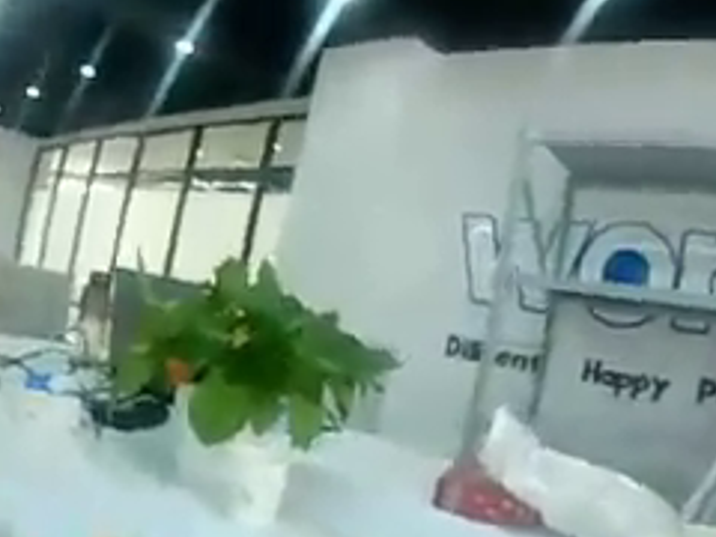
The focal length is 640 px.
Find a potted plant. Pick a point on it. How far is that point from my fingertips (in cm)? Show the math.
Where the fingertips would meet: at (428, 512), depth: about 12.8 cm
Potted plant: at (267, 374), depth: about 83.0 cm
Forward = object depth - fingertip depth = 83.0 - 12.8 = 70.2 cm
Right of the fingertips: about -15.7 cm
Down from the fingertips: about 10.6 cm
Straight-line distance = sqrt(forward^2 + right^2 + down^2) = sqrt(70.2^2 + (-15.7)^2 + 10.6^2) = 72.7 cm
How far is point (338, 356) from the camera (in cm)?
83.8
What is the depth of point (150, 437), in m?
0.942
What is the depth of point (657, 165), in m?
2.487
